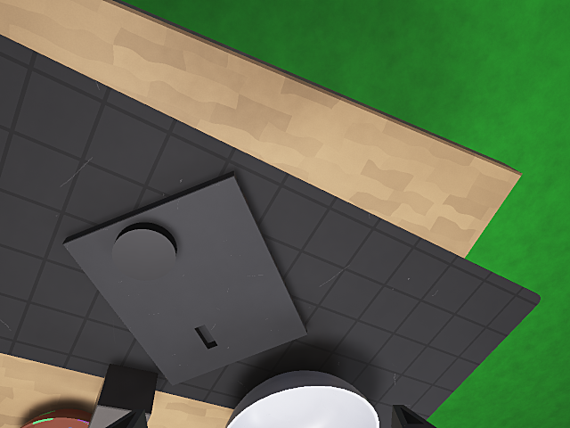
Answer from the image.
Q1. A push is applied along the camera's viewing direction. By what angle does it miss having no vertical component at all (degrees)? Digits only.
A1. 61

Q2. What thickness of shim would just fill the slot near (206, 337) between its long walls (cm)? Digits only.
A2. 1.0

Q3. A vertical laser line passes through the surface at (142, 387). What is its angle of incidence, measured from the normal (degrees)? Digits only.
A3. 90

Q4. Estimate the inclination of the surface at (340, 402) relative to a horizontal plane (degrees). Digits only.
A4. 37

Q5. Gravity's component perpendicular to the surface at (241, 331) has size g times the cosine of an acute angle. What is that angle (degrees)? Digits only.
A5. 0

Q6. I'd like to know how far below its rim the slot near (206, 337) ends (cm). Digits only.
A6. 0.7

